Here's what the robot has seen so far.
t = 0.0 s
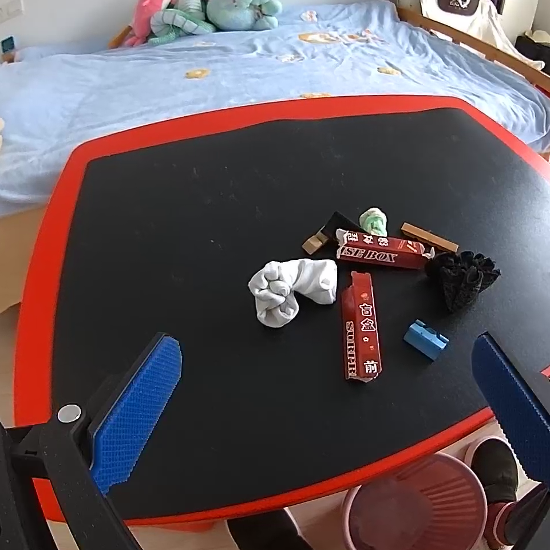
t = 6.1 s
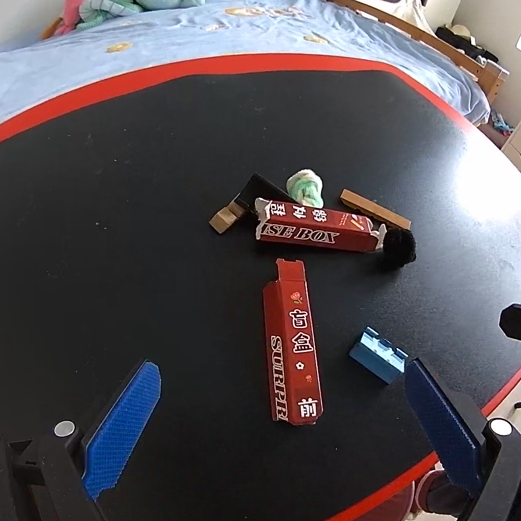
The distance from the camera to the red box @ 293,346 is 15.7 cm.
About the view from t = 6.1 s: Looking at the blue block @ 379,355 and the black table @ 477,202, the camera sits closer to the blue block.
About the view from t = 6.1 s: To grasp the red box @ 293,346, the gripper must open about 2.6 cm.
